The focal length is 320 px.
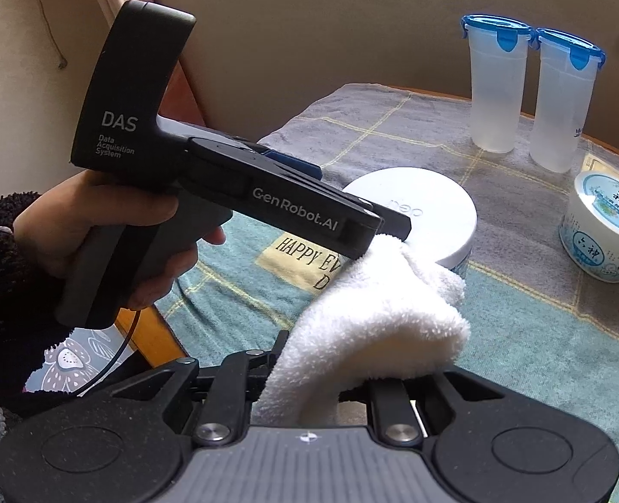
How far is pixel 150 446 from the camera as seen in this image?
4.6 centimetres

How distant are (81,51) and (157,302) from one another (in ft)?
5.267

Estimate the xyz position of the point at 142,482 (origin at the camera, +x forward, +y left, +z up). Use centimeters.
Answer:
(3.7, 2.7, -3.7)

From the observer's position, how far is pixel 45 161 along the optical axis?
46.30 inches

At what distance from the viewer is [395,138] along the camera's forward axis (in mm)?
398

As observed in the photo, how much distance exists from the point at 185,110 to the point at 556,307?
1.425m

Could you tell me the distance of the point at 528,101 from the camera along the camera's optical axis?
518mm

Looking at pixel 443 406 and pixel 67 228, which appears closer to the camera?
pixel 443 406

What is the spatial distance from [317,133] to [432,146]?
16.5 cm

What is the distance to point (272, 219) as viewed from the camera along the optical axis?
0.397 feet

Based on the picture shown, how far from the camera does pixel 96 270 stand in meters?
0.151

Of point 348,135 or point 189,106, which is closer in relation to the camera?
point 348,135

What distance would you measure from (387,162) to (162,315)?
0.297 meters

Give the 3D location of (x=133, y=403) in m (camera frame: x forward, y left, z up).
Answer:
(0.059, 0.040, -0.034)

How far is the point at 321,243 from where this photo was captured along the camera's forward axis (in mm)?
124

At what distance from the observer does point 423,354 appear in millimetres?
75

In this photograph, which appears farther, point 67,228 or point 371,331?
point 67,228

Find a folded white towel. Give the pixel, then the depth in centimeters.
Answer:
(379,310), 7.7 centimeters
